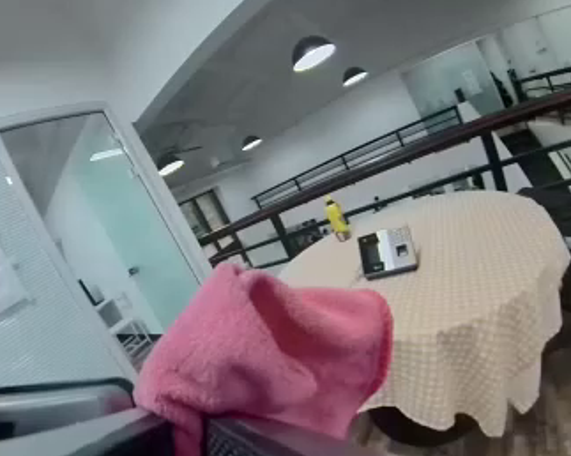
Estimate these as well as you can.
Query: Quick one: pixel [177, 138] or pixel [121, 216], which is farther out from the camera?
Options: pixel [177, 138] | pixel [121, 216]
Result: pixel [177, 138]
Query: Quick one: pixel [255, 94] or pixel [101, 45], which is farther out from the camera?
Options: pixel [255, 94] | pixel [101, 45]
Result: pixel [255, 94]
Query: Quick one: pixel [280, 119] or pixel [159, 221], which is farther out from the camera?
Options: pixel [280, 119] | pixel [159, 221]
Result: pixel [280, 119]
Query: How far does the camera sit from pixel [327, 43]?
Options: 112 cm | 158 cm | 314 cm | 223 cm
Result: 314 cm
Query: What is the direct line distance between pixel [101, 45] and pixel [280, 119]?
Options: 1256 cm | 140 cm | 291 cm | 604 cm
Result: 604 cm
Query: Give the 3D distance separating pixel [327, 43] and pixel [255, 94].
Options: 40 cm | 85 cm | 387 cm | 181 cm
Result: 387 cm
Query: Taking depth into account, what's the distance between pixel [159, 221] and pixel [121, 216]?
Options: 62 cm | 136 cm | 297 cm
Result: 62 cm
